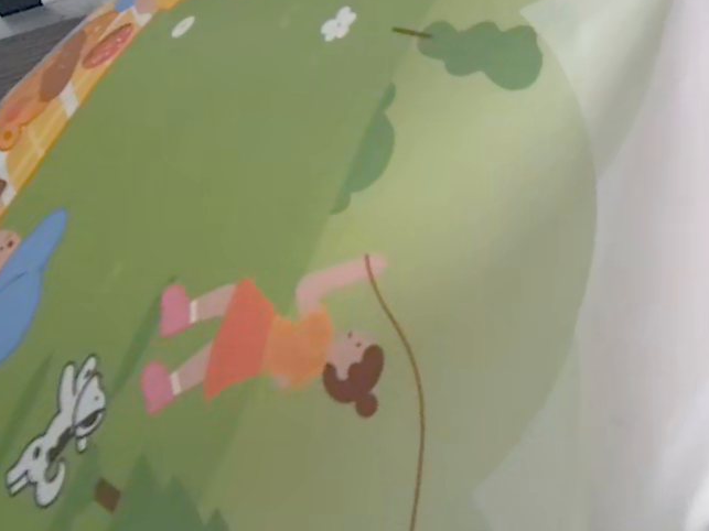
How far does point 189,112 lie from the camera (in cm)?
19.3

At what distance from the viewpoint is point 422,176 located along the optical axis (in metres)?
0.142

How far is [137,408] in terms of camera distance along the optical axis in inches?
6.72

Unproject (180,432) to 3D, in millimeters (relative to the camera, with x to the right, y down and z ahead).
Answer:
(-30, 30, 160)

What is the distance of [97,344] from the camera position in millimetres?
186

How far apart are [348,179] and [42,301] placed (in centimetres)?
8.8

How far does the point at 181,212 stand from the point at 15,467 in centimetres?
6.2

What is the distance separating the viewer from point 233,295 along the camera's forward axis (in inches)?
6.45

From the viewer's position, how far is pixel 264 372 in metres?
0.152

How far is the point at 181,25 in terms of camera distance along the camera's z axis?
0.212 metres

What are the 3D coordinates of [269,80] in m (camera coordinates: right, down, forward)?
(-0.017, -0.039, 0.179)

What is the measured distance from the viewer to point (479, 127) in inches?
5.37

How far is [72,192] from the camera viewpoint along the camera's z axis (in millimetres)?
209

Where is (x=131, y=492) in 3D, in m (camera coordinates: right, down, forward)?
(-0.039, 0.040, 0.163)
